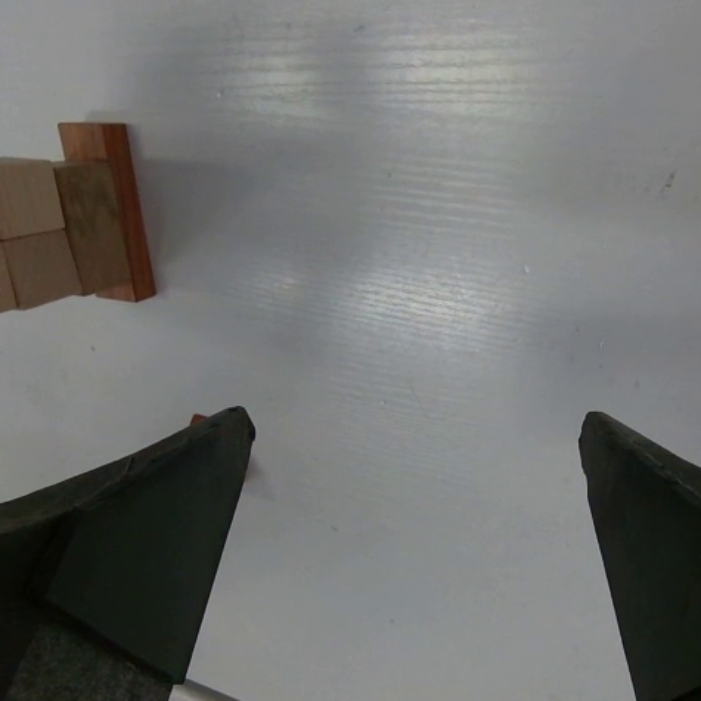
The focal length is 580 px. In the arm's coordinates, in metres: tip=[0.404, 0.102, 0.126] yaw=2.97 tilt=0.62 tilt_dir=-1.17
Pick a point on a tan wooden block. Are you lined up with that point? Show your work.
Tan wooden block: pixel (19, 188)
Going straight down, the gripper lands at: (518, 305)
Error right in the image ≈ -0.198 m
Error up in the image ≈ 0.049 m
Image right, in the arm's axes = (cos(yaw), sin(yaw)) = (cos(2.97), sin(2.97)) = (-0.985, 0.171)
Image up, in the arm's axes = (-sin(yaw), cos(yaw)) = (-0.171, -0.985)
Move = error right × image right + error up × image up = -0.198 × (-0.985, 0.171) + 0.049 × (-0.171, -0.985) = (0.187, -0.082) m
Goal = tip + move = (0.404, 0.102) + (0.187, -0.082) = (0.591, 0.020) m
Length of the move = √(0.187² + (-0.082)²) = 0.204 m
Lined up (within 0.02 m)? 0.204 ≥ 0.02, so no
